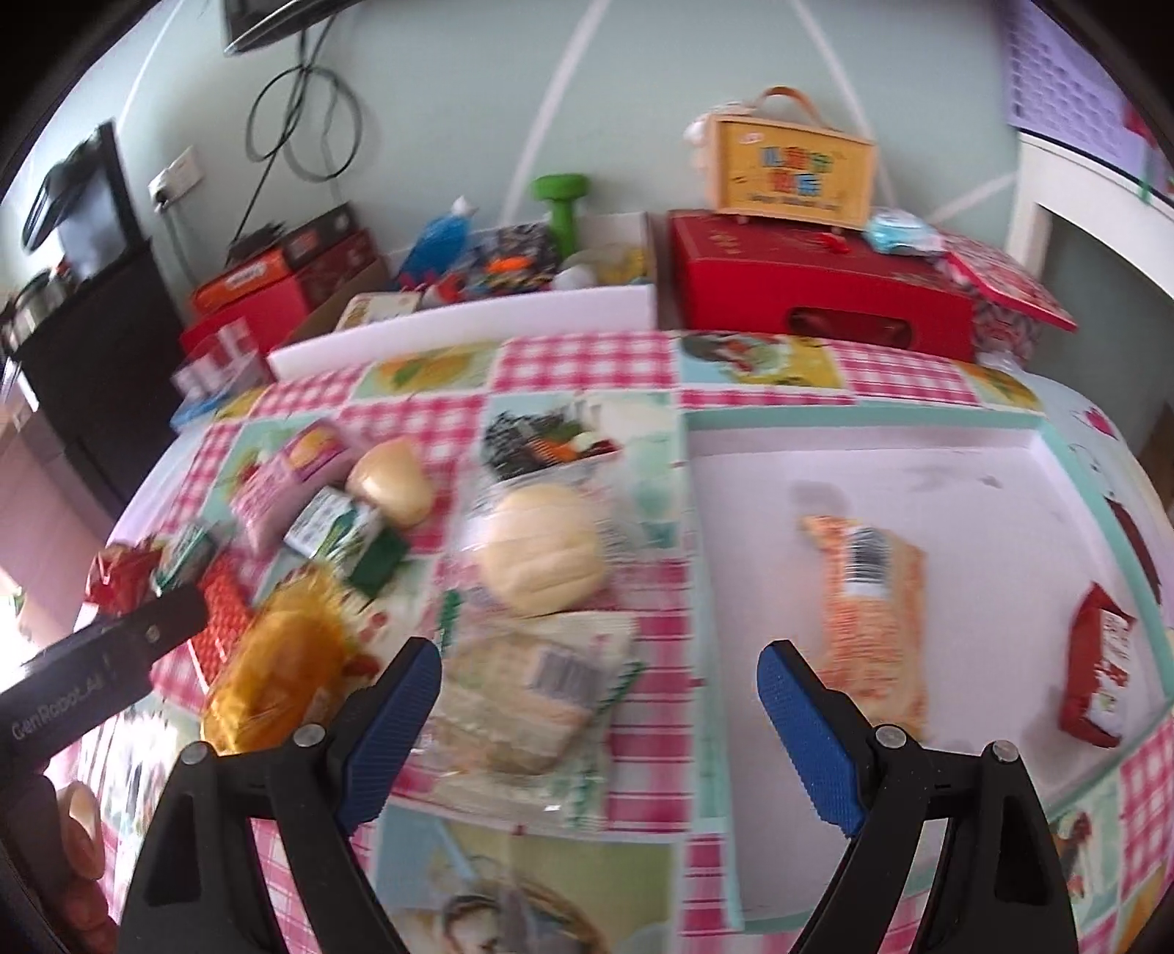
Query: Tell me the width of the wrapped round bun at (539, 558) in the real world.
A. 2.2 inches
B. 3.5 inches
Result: A.
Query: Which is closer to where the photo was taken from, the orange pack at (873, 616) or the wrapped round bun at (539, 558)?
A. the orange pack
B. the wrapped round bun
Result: A.
